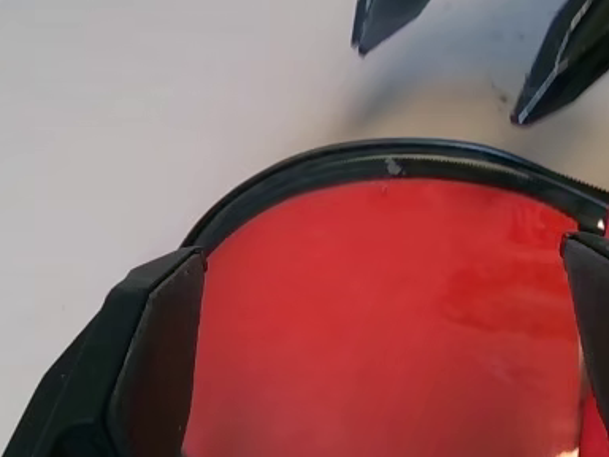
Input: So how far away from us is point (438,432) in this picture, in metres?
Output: 0.20 m
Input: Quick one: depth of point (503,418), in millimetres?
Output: 193 mm
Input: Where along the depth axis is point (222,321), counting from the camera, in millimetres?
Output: 239 mm
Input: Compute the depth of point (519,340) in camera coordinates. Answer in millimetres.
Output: 208 mm
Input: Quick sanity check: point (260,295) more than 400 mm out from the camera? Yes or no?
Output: no
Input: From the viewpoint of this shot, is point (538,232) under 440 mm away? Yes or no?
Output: yes
